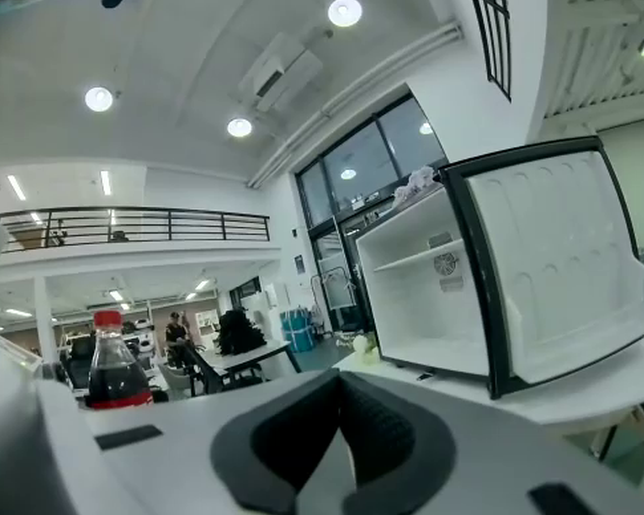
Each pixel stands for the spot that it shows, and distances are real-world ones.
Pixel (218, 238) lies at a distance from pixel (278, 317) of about 8.0 feet.
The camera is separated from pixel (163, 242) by 11.8 feet.
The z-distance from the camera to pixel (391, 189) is 11.6 feet.
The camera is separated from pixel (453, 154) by 8.3 feet.
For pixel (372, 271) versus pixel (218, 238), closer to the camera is pixel (372, 271).
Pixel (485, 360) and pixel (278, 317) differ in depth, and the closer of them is pixel (485, 360).
